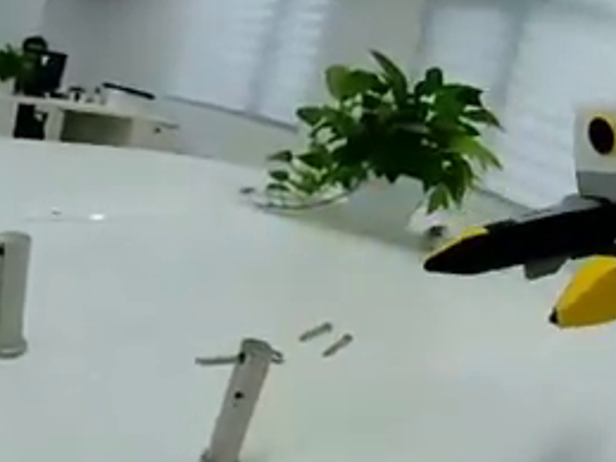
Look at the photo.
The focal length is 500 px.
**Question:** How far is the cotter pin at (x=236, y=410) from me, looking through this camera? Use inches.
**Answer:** 7.6 inches.

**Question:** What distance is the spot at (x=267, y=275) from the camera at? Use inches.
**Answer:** 20.1 inches.

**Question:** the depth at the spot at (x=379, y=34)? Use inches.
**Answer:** 117.6 inches.

